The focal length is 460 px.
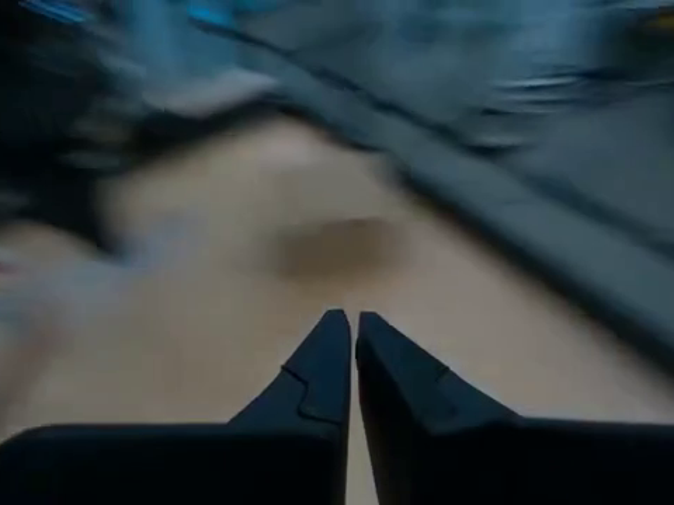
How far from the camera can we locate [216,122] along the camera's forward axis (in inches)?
23.79

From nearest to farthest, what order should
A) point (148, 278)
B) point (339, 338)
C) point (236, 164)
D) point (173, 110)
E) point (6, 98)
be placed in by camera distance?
1. point (339, 338)
2. point (6, 98)
3. point (148, 278)
4. point (236, 164)
5. point (173, 110)

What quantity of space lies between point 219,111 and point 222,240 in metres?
0.25

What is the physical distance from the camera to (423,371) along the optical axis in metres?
0.07

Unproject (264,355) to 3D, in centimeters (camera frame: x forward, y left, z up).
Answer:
(34.2, 5.5, -7.8)

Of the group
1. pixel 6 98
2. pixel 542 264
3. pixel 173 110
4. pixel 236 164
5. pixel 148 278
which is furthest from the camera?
pixel 173 110

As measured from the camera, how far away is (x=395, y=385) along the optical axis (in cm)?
6.9

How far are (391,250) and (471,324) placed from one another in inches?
3.94

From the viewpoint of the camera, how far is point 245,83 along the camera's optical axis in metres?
0.67

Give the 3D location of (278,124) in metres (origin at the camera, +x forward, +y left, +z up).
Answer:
(0.605, 0.079, 0.171)

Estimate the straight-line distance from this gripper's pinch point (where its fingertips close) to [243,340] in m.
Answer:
0.26

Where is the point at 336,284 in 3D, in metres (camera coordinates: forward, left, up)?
(0.389, 0.002, -0.027)

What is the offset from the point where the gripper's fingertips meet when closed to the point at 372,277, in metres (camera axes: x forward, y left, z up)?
(0.283, -0.027, -0.002)

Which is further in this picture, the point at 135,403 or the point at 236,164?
the point at 236,164

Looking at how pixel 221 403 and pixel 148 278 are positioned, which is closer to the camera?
pixel 221 403

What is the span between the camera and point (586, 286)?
35.2 cm

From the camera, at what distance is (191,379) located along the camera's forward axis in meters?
0.33

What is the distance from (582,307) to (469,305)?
0.08 meters

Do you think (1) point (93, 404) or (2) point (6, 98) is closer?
(2) point (6, 98)

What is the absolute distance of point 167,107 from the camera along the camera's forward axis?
64.1 cm

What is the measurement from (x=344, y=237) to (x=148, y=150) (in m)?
0.34

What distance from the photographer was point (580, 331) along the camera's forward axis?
33.6 centimetres

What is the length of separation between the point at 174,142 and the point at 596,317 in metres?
0.51

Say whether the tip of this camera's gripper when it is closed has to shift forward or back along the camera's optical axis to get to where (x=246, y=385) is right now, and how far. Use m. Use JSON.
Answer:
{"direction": "forward", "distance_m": 0.216}

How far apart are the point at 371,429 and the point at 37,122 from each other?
0.30 metres

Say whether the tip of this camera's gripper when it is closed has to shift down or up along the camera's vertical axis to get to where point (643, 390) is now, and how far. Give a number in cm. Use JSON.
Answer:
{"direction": "down", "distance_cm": 6.9}

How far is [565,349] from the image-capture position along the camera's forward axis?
0.33 meters
